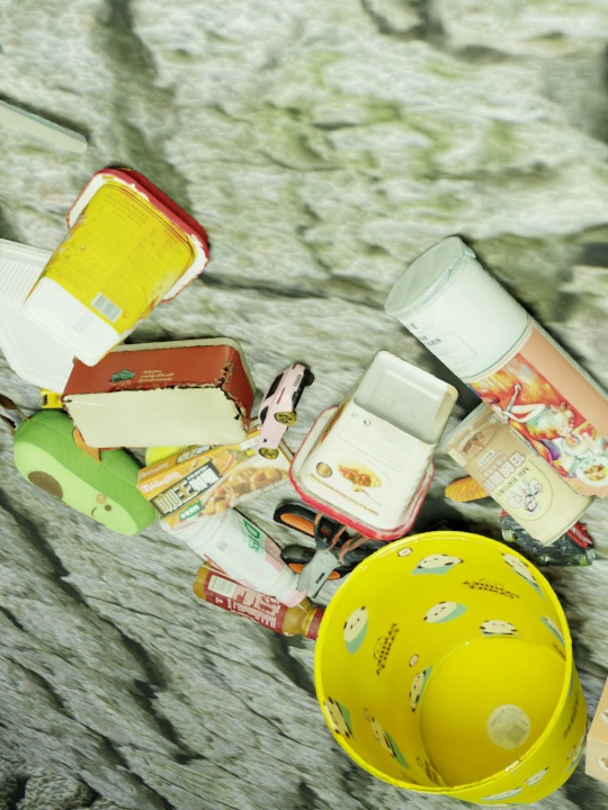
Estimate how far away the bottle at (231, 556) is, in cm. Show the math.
Edges: (195, 520), (301, 602)
True size ≈ 15.8 cm
Size in pixels = √((301 − 195)² + (602 − 520)²) = 134 px
Focal length ≈ 1030 px
Distance = focal length × true size ÷ size in pixels = 1030 × 15.8 ÷ 134 = 121.4 cm
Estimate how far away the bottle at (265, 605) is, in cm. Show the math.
Edges: (193, 580), (319, 627)
True size ≈ 16.8 cm
Size in pixels = √((319 − 193)² + (627 − 580)²) = 134 px
Distance = focal length × true size ÷ size in pixels = 1030 × 16.8 ÷ 134 = 129.1 cm
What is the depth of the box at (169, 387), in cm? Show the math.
Edges: (63, 401), (252, 389)
True size ≈ 17.8 cm
Size in pixels = √((252 − 63)² + (401 − 389)²) = 189 px
Distance = focal length × true size ÷ size in pixels = 1030 × 17.8 ÷ 189 = 97.0 cm
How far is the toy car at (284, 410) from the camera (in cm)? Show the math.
Edges: (300, 362), (259, 454)
True size ≈ 9.3 cm
Size in pixels = √((300 − 259)² + (454 − 362)²) = 101 px
Distance = focal length × true size ÷ size in pixels = 1030 × 9.3 ÷ 101 = 94.8 cm
